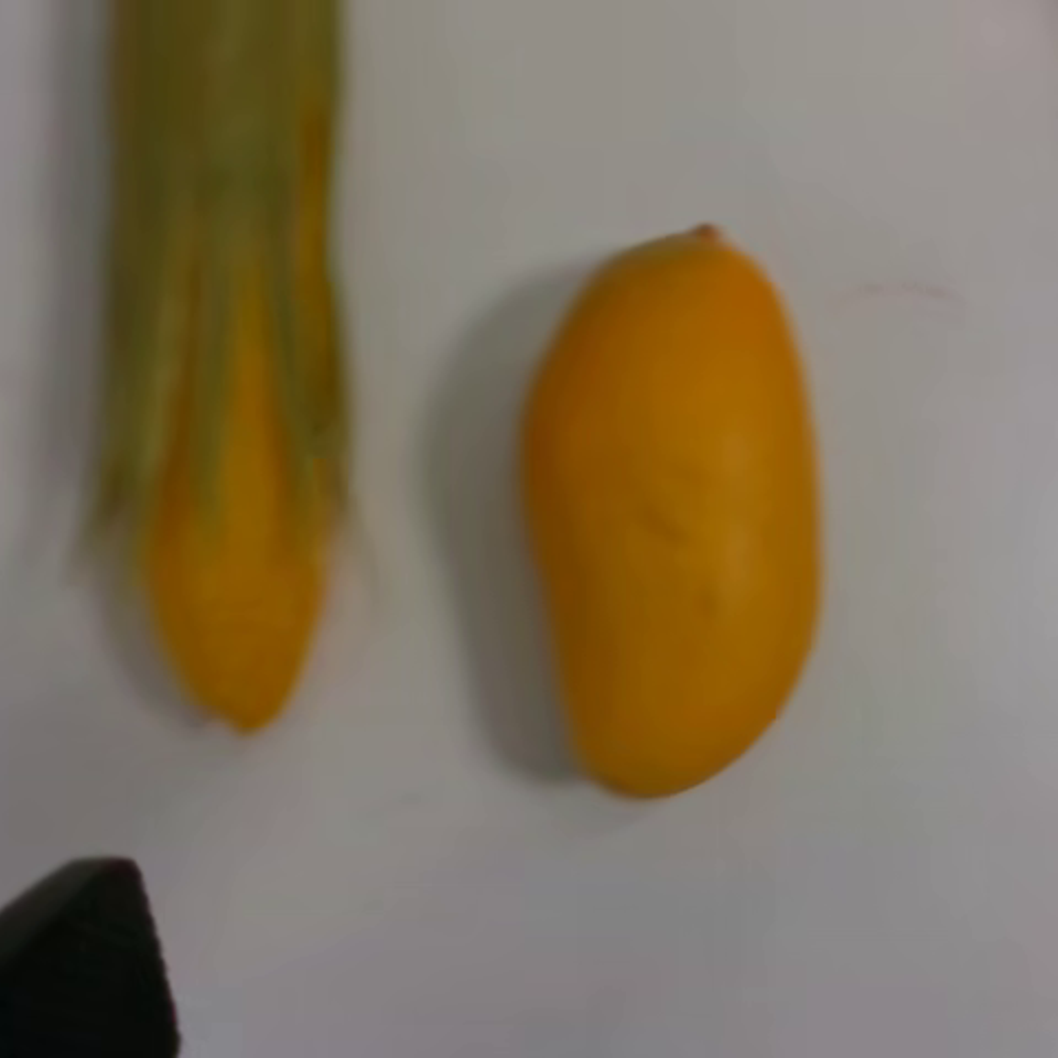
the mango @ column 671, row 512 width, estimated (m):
0.059
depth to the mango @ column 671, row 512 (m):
0.255
